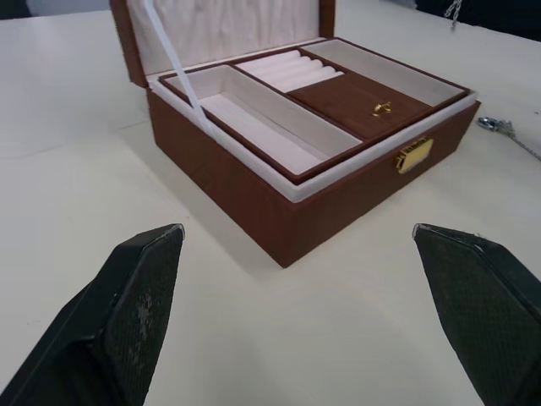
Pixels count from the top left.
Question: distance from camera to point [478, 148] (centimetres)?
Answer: 32.4 centimetres

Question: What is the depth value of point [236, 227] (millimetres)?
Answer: 227 millimetres

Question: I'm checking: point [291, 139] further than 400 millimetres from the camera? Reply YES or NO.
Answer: NO

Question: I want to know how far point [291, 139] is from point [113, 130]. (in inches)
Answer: 7.0 inches

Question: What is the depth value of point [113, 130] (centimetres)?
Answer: 30.9 centimetres

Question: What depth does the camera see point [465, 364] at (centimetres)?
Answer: 7.7 centimetres

